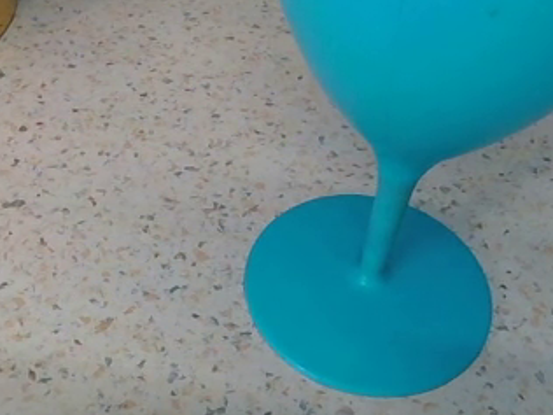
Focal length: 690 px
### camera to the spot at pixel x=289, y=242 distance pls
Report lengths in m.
0.220 meters

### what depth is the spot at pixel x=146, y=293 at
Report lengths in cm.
20.4 centimeters

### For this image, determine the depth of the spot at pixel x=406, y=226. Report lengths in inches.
8.9 inches

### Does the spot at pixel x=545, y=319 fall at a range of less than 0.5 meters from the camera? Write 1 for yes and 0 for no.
1

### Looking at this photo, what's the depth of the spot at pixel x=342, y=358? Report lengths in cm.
19.2 centimeters

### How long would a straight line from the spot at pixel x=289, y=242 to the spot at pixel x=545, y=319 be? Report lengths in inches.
3.2 inches

